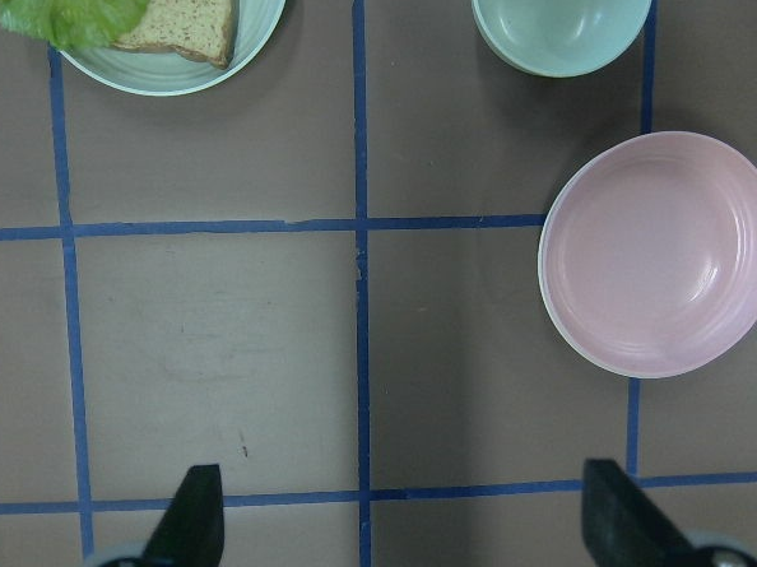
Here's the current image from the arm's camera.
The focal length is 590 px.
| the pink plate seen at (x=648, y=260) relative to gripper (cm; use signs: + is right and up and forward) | (24, 2, 35) |
